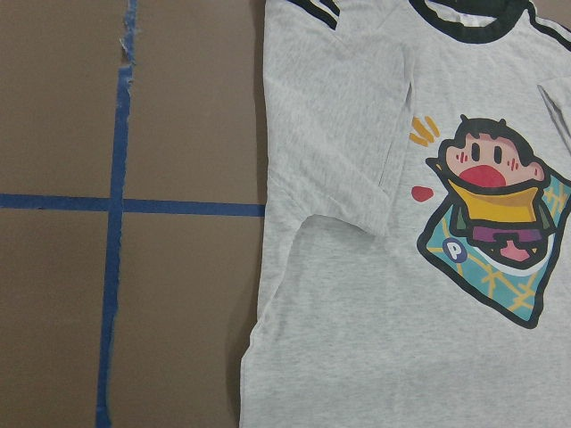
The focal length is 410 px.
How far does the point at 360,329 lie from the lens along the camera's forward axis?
0.33 metres

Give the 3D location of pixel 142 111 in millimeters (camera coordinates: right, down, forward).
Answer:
(-112, -82, 324)

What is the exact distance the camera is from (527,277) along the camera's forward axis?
39.5cm

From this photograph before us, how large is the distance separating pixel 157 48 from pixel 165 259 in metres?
0.18

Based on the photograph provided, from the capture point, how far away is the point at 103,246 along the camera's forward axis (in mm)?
291

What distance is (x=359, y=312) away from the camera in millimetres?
334

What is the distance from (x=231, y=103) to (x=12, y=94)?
0.16 metres

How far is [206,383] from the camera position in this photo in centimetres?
28.8

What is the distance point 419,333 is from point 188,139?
24.6 centimetres

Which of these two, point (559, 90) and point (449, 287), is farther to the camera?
point (559, 90)

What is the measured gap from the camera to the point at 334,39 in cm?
40.0

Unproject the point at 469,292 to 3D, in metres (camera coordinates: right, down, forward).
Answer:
(0.164, 0.067, 0.370)

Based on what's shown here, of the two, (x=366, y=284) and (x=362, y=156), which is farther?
(x=362, y=156)

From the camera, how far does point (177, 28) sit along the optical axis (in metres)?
0.35

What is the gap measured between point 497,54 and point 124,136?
410 mm

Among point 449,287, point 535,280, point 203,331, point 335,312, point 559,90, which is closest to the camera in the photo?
point 203,331

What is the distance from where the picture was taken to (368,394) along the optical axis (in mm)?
318

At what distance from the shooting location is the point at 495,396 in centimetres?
35.0

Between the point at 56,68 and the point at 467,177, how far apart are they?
371 millimetres

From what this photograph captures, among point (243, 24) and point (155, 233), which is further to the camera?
point (243, 24)

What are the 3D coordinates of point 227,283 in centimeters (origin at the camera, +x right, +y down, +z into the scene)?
(-4.4, 5.0, 31.0)

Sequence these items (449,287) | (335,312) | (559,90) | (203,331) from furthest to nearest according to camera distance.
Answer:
(559,90) → (449,287) → (335,312) → (203,331)

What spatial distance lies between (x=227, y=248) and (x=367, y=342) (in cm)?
13.3
